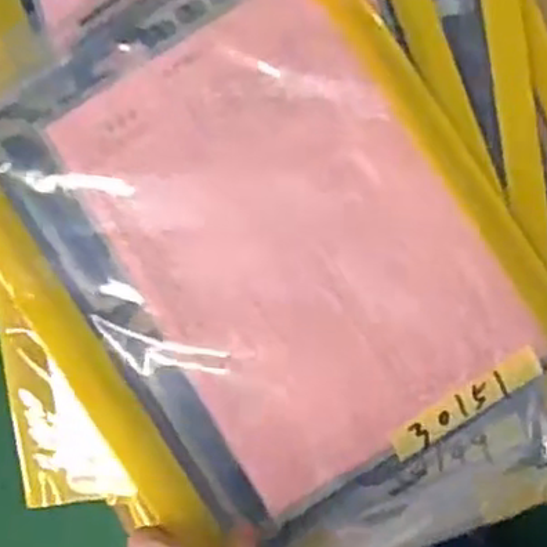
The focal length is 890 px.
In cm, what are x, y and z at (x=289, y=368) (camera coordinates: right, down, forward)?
(1.1, 6.3, 58.2)

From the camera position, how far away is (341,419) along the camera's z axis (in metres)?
0.575

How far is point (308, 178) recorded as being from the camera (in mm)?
595

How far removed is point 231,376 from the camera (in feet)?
1.907

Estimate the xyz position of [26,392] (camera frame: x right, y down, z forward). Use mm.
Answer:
(-167, 82, 603)

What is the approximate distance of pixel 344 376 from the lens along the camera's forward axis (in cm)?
57.8

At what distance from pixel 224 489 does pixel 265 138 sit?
9.14 inches

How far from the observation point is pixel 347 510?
1.859ft

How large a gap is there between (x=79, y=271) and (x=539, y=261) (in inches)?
11.91

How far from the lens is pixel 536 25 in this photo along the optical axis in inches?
23.01

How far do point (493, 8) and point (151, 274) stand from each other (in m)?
0.281

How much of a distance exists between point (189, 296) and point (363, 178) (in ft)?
0.453

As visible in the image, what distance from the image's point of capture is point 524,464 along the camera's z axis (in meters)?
0.562

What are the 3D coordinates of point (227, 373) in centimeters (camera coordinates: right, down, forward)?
(-3.0, 6.7, 58.1)

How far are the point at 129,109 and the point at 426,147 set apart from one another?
0.197m

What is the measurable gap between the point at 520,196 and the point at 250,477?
254 mm

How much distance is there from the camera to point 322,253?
58.9 cm

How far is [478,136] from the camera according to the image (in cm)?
58.4
